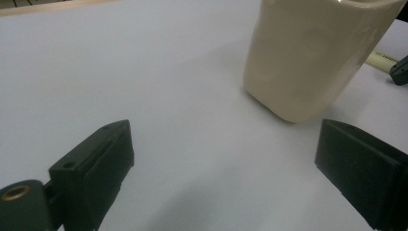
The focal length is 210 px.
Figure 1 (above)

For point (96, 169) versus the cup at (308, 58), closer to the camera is point (96, 169).
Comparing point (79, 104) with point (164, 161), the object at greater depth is point (79, 104).
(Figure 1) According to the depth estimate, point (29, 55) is 24.2 centimeters from the camera.
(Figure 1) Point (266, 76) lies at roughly 18.7 centimeters from the camera.
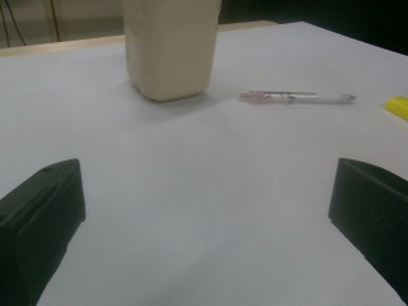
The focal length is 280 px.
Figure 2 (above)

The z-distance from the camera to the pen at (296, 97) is 33.9 centimeters.
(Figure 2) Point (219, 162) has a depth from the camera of 23.8 centimeters.
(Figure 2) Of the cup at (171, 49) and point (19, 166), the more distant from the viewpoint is the cup at (171, 49).
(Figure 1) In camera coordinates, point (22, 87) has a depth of 20.5 centimeters.
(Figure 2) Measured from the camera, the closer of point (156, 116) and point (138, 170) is point (138, 170).
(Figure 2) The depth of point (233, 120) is 29.3 centimeters.
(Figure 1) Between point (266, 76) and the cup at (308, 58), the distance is 4.3 centimeters.
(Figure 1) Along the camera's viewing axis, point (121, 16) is 33.5 centimeters out.
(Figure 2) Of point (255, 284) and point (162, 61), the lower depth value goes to point (255, 284).
